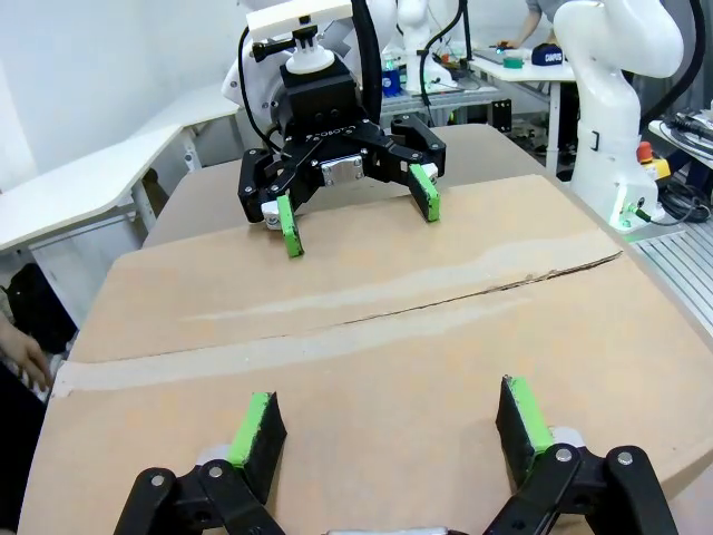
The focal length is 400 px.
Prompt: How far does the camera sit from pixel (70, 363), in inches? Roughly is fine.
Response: 8 in.

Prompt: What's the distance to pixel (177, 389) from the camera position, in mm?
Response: 174 mm.

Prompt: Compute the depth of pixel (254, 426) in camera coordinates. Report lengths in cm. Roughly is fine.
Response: 12 cm.

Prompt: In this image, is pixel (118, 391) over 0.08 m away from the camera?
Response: Yes.

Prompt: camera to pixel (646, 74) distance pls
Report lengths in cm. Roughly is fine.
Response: 43 cm.

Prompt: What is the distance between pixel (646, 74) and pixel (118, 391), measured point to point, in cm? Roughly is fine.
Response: 70 cm.

